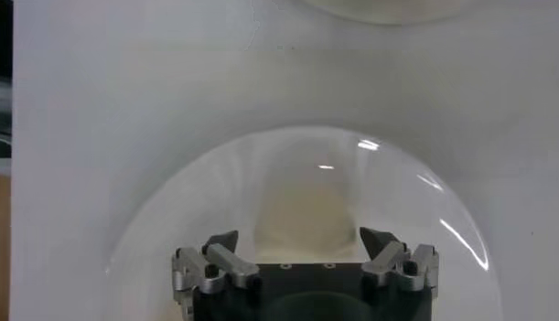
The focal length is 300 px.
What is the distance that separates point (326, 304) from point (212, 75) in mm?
193

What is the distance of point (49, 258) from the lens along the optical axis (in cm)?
23.9

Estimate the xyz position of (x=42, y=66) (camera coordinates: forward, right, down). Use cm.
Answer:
(24.2, -18.7, -7.4)

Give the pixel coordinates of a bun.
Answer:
(301, 215)

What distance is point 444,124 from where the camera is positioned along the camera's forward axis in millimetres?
256

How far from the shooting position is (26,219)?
238 millimetres

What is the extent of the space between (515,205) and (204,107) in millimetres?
282

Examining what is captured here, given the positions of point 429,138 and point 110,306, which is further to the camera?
point 429,138

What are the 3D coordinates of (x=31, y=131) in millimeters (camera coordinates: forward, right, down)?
(240, -195, -23)

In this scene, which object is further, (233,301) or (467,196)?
(467,196)

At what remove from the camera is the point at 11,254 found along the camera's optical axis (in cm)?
23.7

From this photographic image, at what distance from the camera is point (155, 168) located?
0.802 ft

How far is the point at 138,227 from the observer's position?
22.3 centimetres

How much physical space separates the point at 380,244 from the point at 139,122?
0.203 metres

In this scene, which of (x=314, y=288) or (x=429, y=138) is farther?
(x=429, y=138)

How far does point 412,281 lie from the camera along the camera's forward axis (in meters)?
0.142

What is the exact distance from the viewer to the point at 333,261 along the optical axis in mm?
245

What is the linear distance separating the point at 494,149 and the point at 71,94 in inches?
14.05
